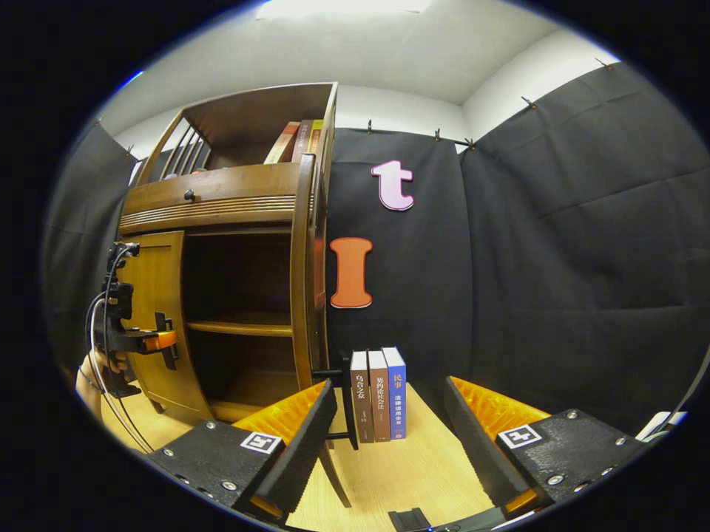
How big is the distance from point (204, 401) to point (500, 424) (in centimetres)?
62.8

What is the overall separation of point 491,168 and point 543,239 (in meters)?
0.497

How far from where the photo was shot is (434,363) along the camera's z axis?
91.0cm

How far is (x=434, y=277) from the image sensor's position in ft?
3.131

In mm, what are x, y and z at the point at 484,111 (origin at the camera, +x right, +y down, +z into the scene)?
(1064, -1560, 1405)

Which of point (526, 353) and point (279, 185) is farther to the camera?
point (526, 353)

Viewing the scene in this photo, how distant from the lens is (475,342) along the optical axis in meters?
0.904

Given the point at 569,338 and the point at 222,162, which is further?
the point at 222,162

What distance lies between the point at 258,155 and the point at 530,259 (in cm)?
116.2

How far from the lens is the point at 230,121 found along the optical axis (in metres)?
0.679

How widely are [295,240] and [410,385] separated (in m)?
0.902

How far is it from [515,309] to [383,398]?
0.618 metres

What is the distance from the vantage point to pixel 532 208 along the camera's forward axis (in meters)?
0.669

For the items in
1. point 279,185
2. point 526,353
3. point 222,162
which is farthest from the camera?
point 222,162

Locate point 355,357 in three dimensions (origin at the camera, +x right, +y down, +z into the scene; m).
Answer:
(-0.003, 0.266, 0.567)

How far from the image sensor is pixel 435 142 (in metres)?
1.073

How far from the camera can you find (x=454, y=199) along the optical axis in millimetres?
1006

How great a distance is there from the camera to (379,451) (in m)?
0.424

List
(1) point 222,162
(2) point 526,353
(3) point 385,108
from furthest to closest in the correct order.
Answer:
(3) point 385,108 → (1) point 222,162 → (2) point 526,353

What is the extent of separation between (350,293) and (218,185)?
2.177 ft

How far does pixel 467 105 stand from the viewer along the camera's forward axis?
1.636 m

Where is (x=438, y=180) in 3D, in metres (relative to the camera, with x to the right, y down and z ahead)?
(0.394, -0.472, 1.020)

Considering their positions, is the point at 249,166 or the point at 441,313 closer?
the point at 249,166
